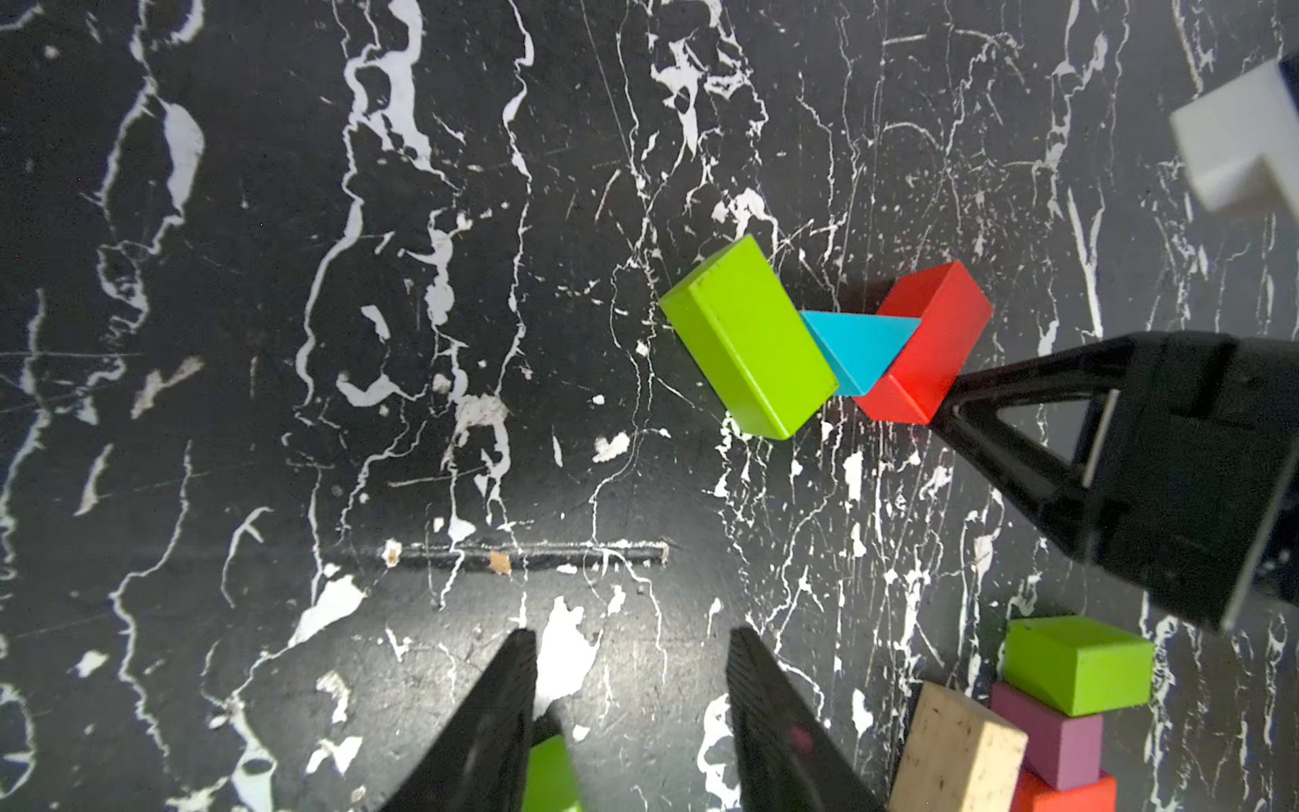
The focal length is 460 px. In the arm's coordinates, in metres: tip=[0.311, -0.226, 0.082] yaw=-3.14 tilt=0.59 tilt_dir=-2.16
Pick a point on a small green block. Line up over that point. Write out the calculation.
Small green block: pixel (728, 308)
Going straight down, the gripper lands at: (566, 555)
Offset right in the image ~ 0.046 m
Offset up in the image ~ 0.078 m
Image right, in the arm's axes = (cos(yaw), sin(yaw)) = (cos(-3.14), sin(-3.14)) = (-1.000, -0.002)
Image up, in the arm's axes = (-sin(yaw), cos(yaw)) = (0.002, -1.000)
Move = offset right * image right + offset up * image up = 0.046 * (-1.000, -0.002) + 0.078 * (0.002, -1.000) = (-0.046, -0.078) m
Target = tip + move = (0.311, -0.226) + (-0.046, -0.078) = (0.265, -0.304) m
Distance to move = sqrt((-0.046)**2 + (-0.078)**2) = 0.091 m
Lined up already (within 0.02 m)? 0.091 >= 0.02, so no
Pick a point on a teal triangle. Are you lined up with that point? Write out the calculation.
Teal triangle: pixel (859, 342)
Going straight down, the gripper lands at: (566, 555)
Offset right in the image ~ 0.098 m
Offset up in the image ~ 0.070 m
Image right, in the arm's axes = (cos(yaw), sin(yaw)) = (cos(-3.14), sin(-3.14)) = (-1.000, -0.002)
Image up, in the arm's axes = (-sin(yaw), cos(yaw)) = (0.002, -1.000)
Move = offset right * image right + offset up * image up = 0.098 * (-1.000, -0.002) + 0.070 * (0.002, -1.000) = (-0.098, -0.070) m
Target = tip + move = (0.311, -0.226) + (-0.098, -0.070) = (0.213, -0.296) m
Distance to move = sqrt((-0.098)**2 + (-0.070)**2) = 0.120 m
Lined up (within 0.02 m)? 0.120 >= 0.02, so no
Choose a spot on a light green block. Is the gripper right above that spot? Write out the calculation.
Light green block: pixel (552, 782)
Going straight down, the gripper lands at: (566, 555)
Offset right in the image ~ -0.008 m
Offset up in the image ~ -0.059 m
Image right, in the arm's axes = (cos(yaw), sin(yaw)) = (cos(-3.14), sin(-3.14)) = (-1.000, -0.002)
Image up, in the arm's axes = (-sin(yaw), cos(yaw)) = (0.002, -1.000)
Move = offset right * image right + offset up * image up = -0.008 * (-1.000, -0.002) + (-0.059) * (0.002, -1.000) = (0.008, 0.059) m
Target = tip + move = (0.311, -0.226) + (0.008, 0.059) = (0.319, -0.167) m
Distance to move = sqrt(0.008**2 + 0.059**2) = 0.060 m
Lined up (within 0.02 m)? 0.060 >= 0.02, so no
